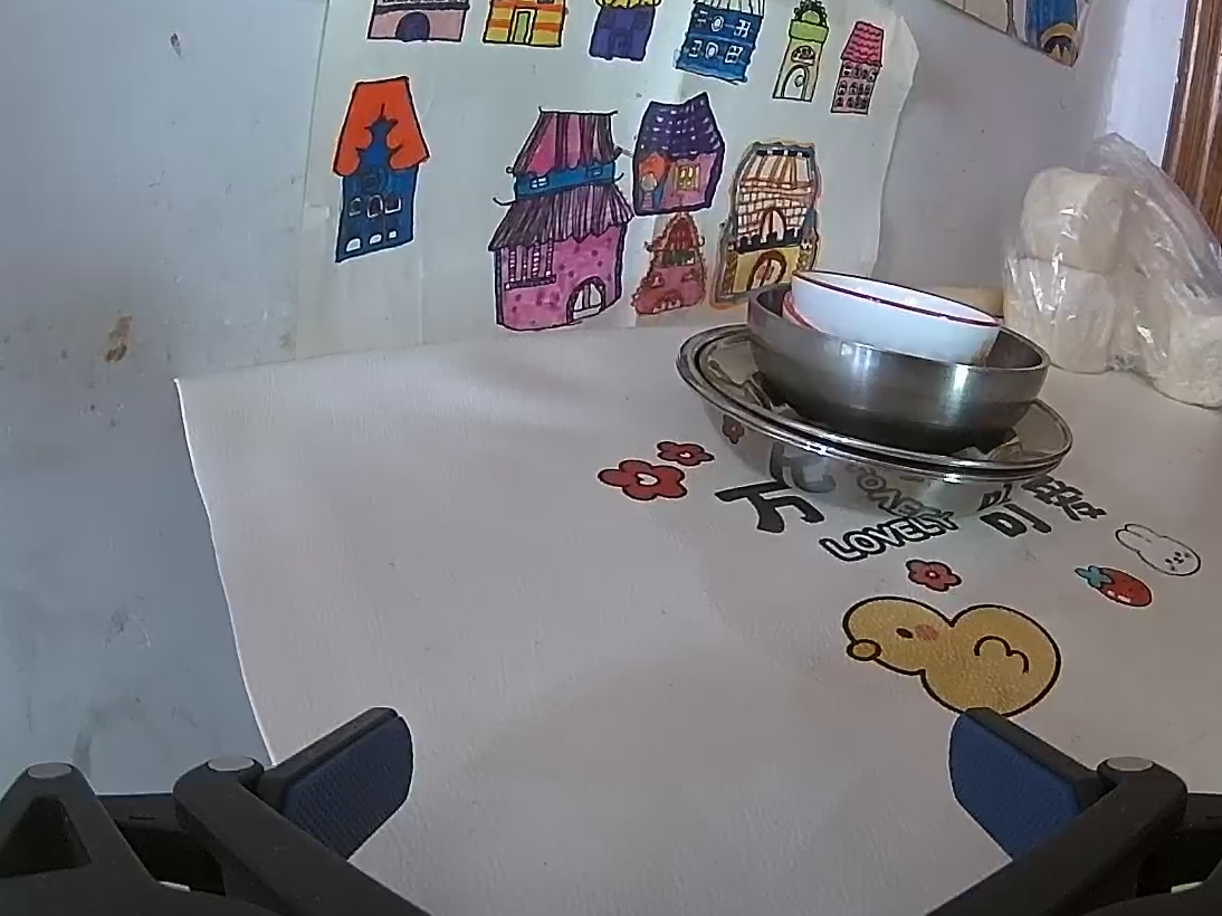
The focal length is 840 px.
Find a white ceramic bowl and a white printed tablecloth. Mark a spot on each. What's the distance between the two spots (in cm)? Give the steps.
White ceramic bowl: at (889, 316), depth: about 28.3 cm
White printed tablecloth: at (562, 660), depth: about 20.3 cm
Difference in the image plane: about 14.8 cm
Depth difference = 28.3 - 20.3 = 8.0 cm
Distance = sqrt(difference in the image plane^2 + depth difference^2) = sqrt(14.8^2 + 8.0^2) = 16.8 cm
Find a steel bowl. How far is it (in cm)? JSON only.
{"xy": [894, 393], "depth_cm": 28.0}
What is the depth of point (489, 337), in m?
0.387
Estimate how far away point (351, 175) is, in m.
0.309
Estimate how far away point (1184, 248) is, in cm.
47.6
